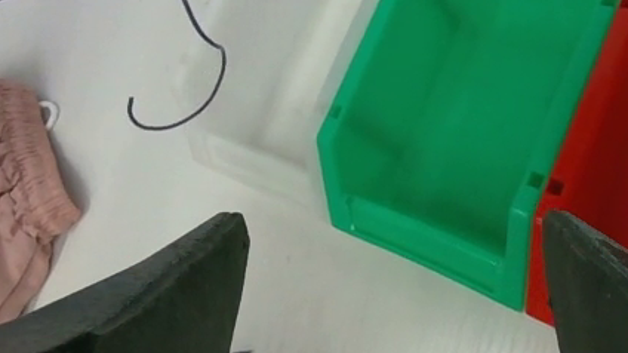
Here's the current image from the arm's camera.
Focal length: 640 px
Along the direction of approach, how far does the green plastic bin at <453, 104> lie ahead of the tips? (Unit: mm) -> 187 millimetres
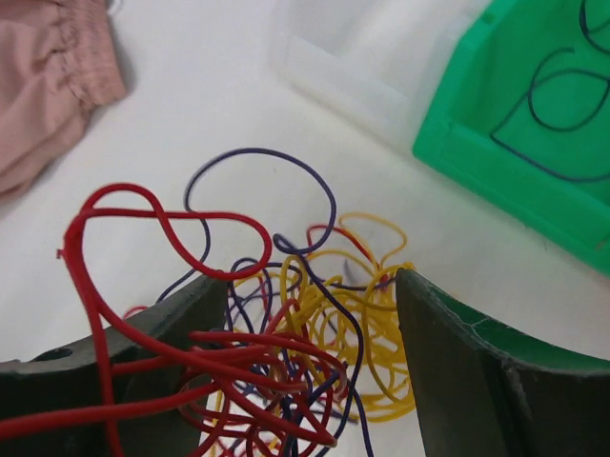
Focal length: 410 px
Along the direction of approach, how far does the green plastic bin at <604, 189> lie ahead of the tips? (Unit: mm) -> 80 millimetres
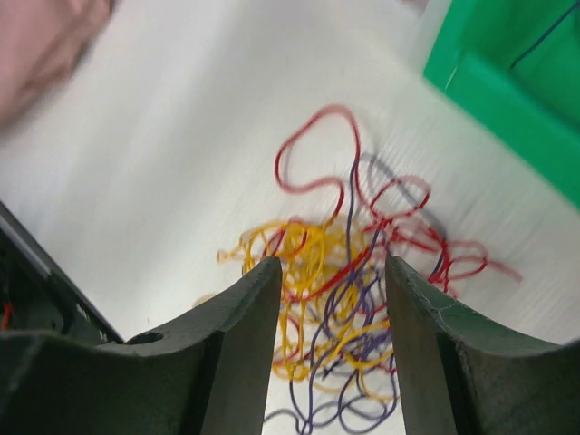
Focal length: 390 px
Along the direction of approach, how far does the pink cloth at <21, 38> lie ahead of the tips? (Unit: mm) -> 229 millimetres
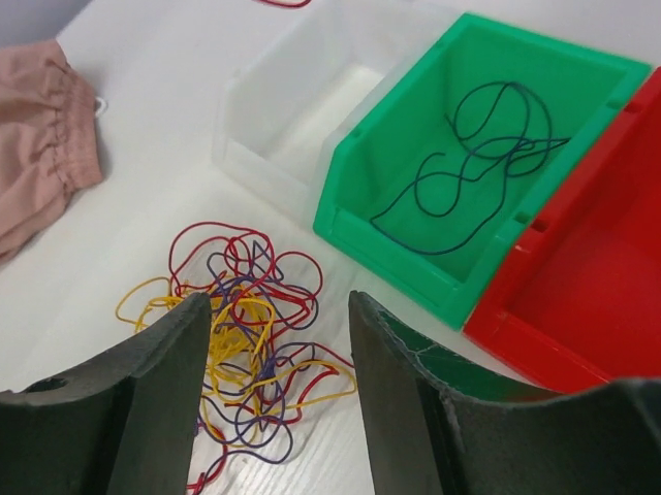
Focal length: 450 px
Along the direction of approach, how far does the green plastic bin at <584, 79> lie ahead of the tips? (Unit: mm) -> 170 millimetres
